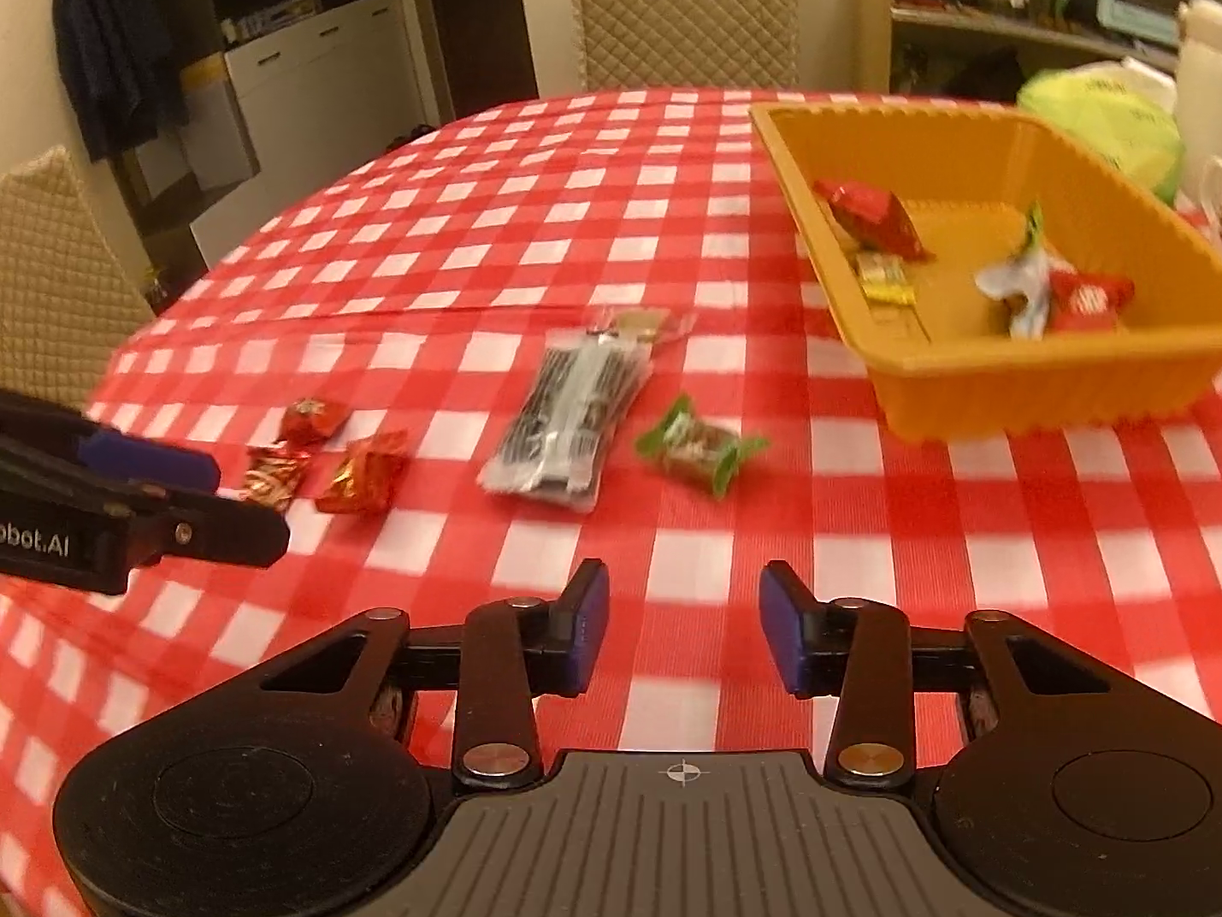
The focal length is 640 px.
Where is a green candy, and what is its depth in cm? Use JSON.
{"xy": [700, 451], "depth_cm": 23.4}
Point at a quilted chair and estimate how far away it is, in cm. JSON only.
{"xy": [685, 2], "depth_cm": 102.4}
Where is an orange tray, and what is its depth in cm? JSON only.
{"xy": [1059, 387], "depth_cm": 21.2}
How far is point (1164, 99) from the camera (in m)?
0.325
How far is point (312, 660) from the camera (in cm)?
7.2
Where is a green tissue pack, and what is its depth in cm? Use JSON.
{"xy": [1111, 126], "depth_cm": 34.4}
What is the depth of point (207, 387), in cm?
31.5
